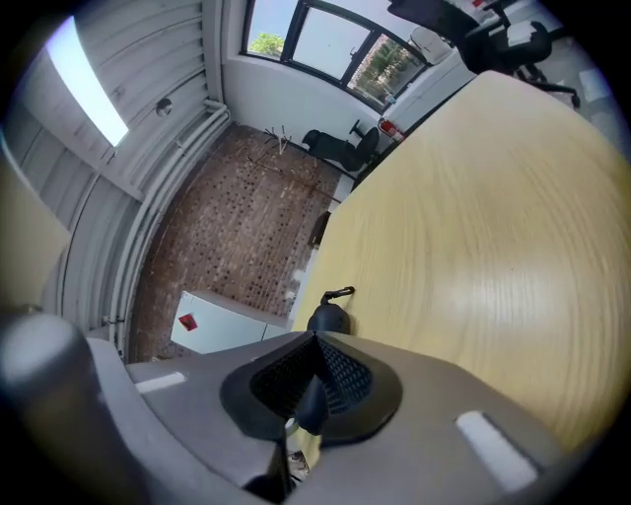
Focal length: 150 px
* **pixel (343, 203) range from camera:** 49.7 centimetres.
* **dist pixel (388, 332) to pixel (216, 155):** 284.5 centimetres.
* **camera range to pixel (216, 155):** 179.7 centimetres.
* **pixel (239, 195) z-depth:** 188.8 centimetres.
